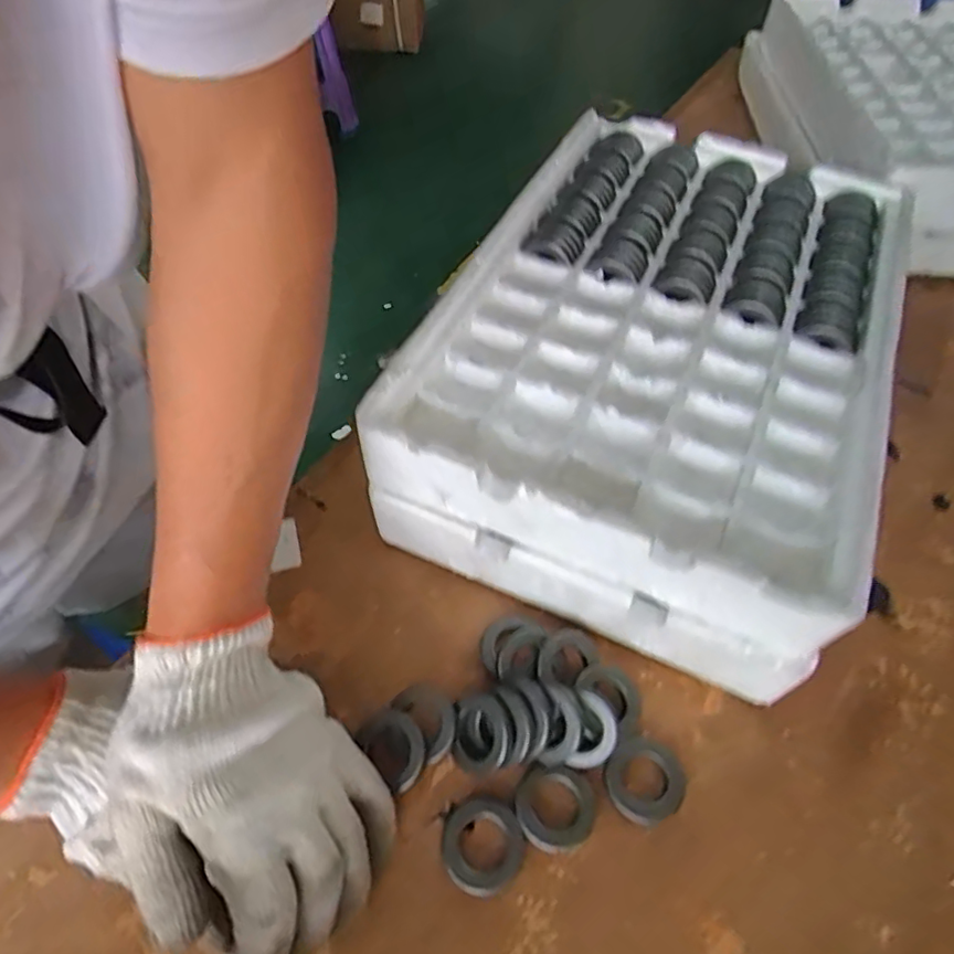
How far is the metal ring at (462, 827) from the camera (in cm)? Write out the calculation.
Edges: (483, 795), (483, 897)
Real size ≈ 5.6 cm
Size in pixels = 897 − 795 = 102 px
Focal length ≈ 630 px
Distance = focal length × real size ÷ size in pixels = 630 × 5.6 ÷ 102 = 34.6 cm
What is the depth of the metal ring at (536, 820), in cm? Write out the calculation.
Edges: (555, 766), (555, 852)
Real size ≈ 4.8 cm
Size in pixels = 852 − 766 = 86 px
Distance = focal length × real size ÷ size in pixels = 630 × 4.8 ÷ 86 = 35.2 cm
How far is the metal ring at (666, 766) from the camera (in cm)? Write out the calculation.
Edges: (644, 736), (644, 826)
Real size ≈ 5.1 cm
Size in pixels = 826 − 736 = 90 px
Distance = focal length × real size ÷ size in pixels = 630 × 5.1 ÷ 90 = 35.7 cm
